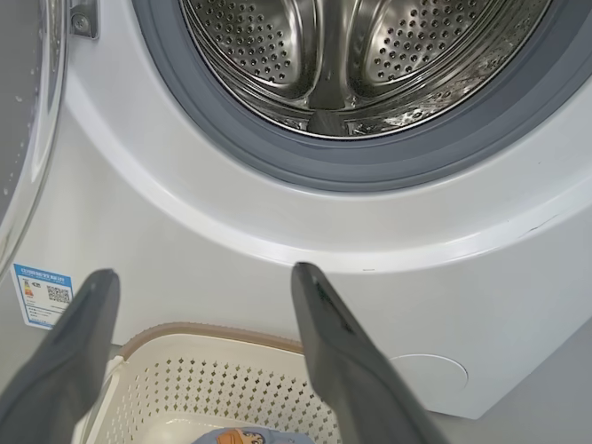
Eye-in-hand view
Estimate the camera's range to the basket located at <201, 380>. Answer in a sentence. Answer: That's 46.7cm.
Farther one, the spot at <554, 238> or the spot at <180, 363>? Answer in a sentence. Answer: That's the spot at <180, 363>.
camera to the spot at <317, 212> distance pls
Tell me briefly. Answer: Looks like 39.1cm.
Estimate the distance from the camera to the spot at <117, 110>. Tell me briefly. Answer: Around 32.4cm.
What's the depth to the spot at <369, 199>? Answer in a sentence. Answer: Its depth is about 38.2cm.
Estimate the real-world distance between the spot at <534, 254> and the basket located at <201, 380>. Tell me briefly. Answer: Just about 33.3cm.
